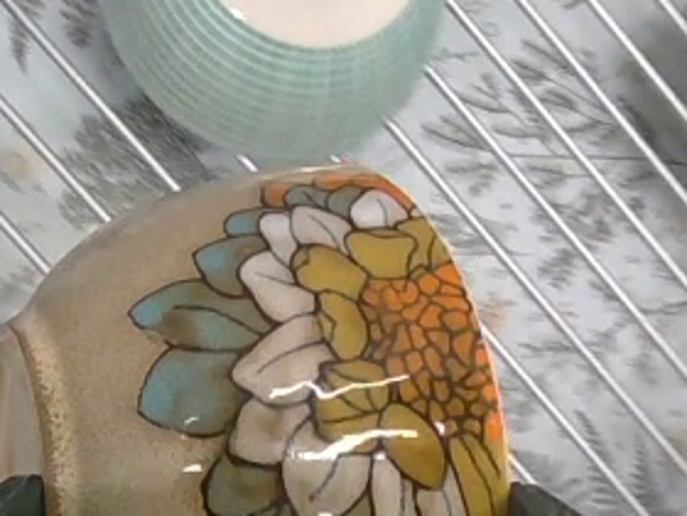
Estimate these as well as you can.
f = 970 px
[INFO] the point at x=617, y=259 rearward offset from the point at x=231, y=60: 118 millimetres
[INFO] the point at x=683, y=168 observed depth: 416 millimetres
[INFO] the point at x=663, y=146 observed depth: 415 millimetres
